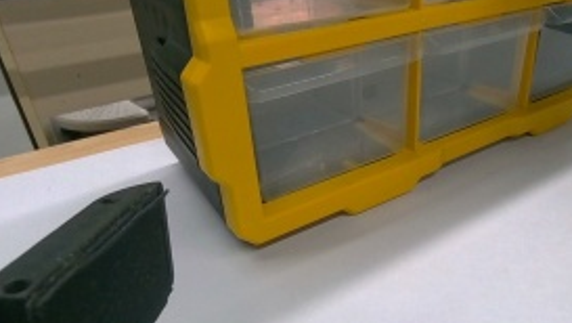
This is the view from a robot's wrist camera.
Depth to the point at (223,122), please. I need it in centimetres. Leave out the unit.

22.4

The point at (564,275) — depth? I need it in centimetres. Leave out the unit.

22.3

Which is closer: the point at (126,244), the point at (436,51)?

point at (126,244)

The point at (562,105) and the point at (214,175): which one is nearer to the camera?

point at (214,175)

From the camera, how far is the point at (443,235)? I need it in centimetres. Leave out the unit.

26.3

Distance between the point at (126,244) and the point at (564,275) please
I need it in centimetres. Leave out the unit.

23.1

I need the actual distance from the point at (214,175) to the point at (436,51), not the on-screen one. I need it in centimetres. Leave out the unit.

15.4

